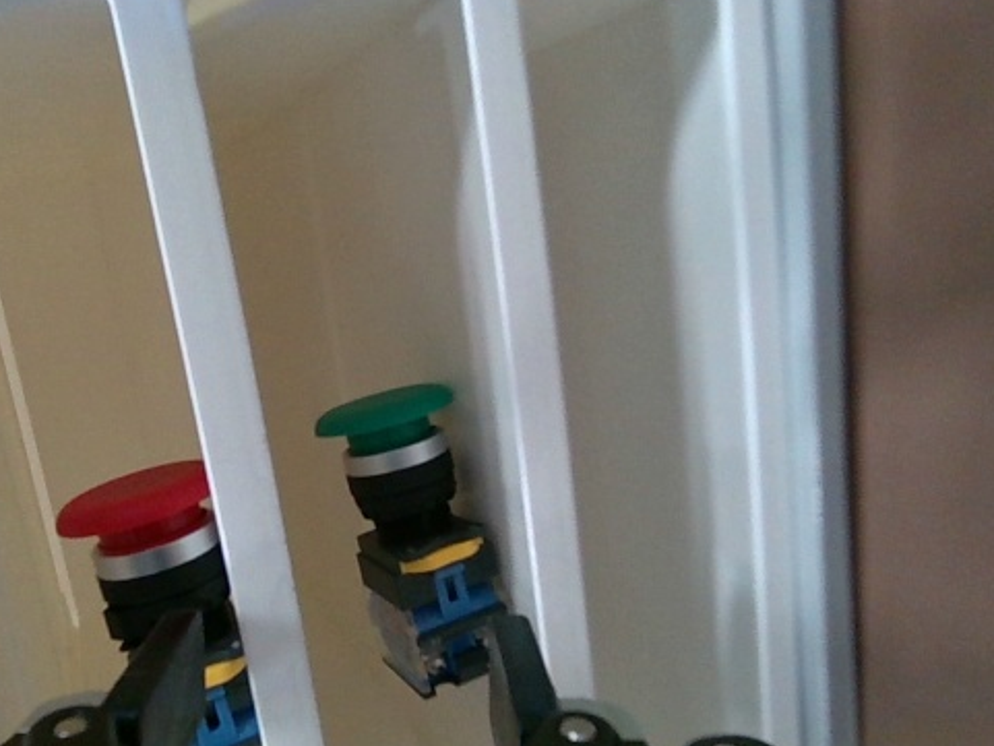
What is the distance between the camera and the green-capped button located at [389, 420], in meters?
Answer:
0.206 m
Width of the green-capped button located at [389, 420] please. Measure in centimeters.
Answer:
1.5 cm
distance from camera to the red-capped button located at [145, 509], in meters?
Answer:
0.173 m
